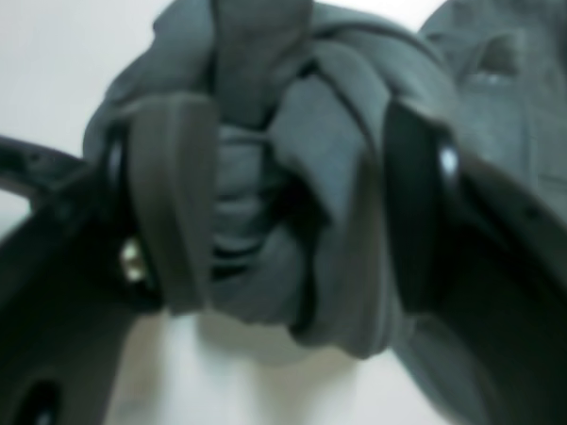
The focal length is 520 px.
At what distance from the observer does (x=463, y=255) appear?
0.085 m

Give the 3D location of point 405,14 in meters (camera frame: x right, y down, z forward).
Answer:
(0.053, -0.086, 0.217)

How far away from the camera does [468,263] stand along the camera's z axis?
0.275 ft

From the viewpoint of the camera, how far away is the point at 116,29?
0.689 ft

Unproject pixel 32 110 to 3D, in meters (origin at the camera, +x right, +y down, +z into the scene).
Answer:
(-0.102, -0.042, 0.210)

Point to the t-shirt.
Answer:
(532, 78)

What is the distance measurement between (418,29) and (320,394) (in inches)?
6.41

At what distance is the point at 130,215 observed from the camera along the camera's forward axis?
0.297ft

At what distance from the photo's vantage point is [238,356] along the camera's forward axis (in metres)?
0.223

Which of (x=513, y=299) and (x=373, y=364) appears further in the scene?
(x=373, y=364)

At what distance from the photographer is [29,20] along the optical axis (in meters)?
0.208

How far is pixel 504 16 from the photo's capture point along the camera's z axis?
193 mm

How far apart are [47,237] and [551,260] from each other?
71 mm

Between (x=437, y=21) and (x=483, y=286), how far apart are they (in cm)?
15.1

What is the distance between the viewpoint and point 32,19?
0.208m

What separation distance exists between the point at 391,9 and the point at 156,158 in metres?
0.165

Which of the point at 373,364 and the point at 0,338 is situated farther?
the point at 373,364
